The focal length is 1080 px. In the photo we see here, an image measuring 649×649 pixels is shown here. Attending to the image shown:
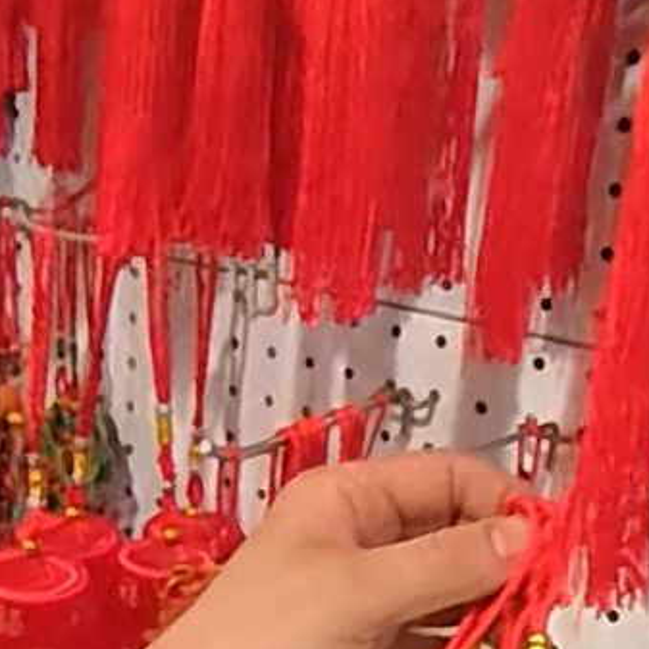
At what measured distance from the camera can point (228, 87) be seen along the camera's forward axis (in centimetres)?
37.2

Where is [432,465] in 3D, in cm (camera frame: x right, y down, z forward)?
(3.1, 4.0, 30.7)

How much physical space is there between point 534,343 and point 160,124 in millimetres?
175

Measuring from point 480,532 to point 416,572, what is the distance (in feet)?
0.074

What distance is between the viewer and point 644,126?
0.255 metres

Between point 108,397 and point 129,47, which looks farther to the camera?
point 108,397

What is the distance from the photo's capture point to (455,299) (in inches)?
18.72

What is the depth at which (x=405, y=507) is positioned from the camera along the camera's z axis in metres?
0.305

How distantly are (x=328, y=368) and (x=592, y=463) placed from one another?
25.7 cm

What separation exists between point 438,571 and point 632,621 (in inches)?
7.50

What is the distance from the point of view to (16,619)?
445 mm

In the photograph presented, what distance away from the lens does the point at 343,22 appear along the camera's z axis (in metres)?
0.308

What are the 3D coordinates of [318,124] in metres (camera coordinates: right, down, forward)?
(-0.001, -0.057, 0.321)

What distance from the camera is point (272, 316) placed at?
539 mm

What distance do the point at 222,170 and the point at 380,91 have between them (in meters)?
0.078

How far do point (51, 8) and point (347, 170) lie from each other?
0.210 m

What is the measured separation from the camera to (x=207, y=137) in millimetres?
374

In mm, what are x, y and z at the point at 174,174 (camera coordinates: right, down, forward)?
(-49, -49, 375)

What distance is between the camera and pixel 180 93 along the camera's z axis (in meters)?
0.374
